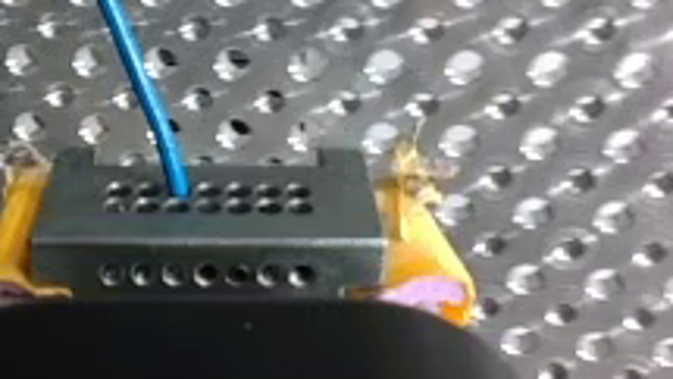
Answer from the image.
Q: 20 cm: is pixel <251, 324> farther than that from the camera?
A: No
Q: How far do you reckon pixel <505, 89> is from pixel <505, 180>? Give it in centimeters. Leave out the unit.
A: 2.6
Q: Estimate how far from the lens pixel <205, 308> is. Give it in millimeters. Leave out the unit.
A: 84
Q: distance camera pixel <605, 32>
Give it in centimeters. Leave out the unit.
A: 24.1
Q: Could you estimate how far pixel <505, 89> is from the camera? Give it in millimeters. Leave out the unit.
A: 248
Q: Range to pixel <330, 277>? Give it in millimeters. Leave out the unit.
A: 117
